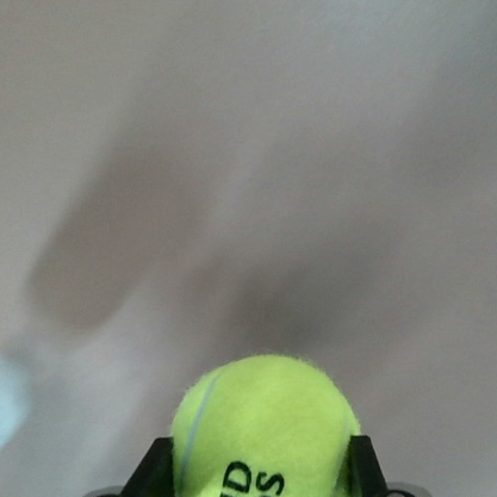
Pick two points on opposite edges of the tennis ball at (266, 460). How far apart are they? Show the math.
Actual span ~ 5.4 cm
Opposite edges: (174, 450), (347, 470)
Apparent span = sqrt((347 - 174)**2 + (470 - 450)**2) = 174 px
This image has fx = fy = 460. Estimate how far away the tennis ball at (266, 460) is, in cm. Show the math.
Depth = focal length * actual span / apparent span = 460 * 5.4 / 174 = 14.3 cm
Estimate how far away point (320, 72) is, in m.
0.285
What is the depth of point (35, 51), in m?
0.302
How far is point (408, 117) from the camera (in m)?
0.290
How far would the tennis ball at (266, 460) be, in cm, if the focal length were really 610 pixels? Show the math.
Depth = focal length * actual span / apparent span = 610 * 5.4 / 174 = 18.9 cm
